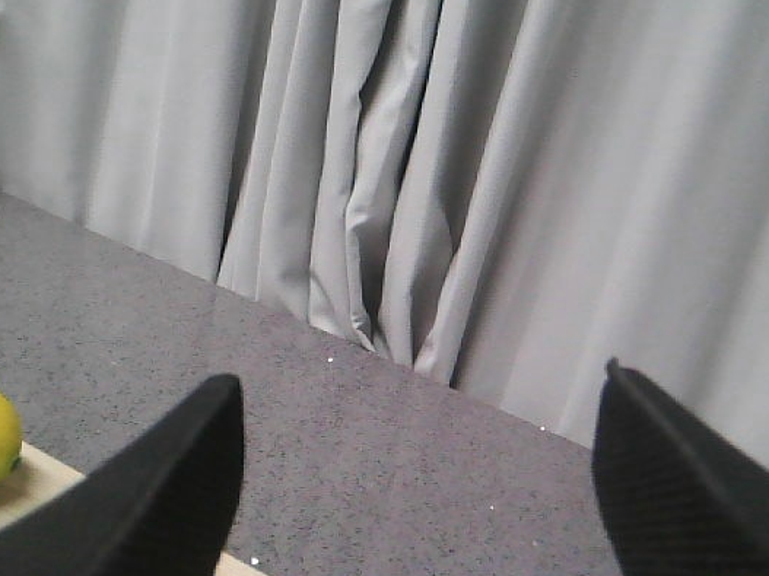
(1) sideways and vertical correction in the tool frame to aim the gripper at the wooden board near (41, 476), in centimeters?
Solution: Left 23.2 cm / down 22.3 cm
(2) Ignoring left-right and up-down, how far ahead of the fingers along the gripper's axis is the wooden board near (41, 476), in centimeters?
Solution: 25.9 cm
